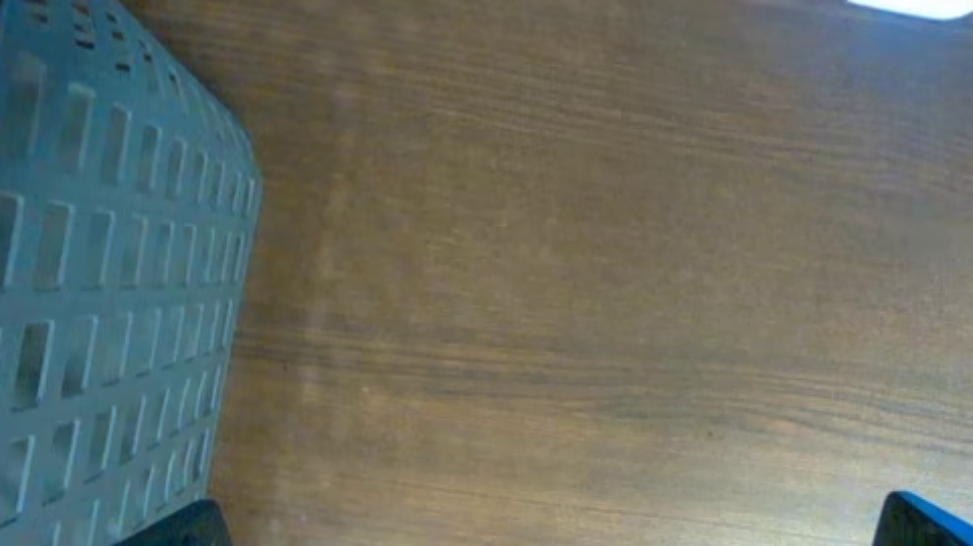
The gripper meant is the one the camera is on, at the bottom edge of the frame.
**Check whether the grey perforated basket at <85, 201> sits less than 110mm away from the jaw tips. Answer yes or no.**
no

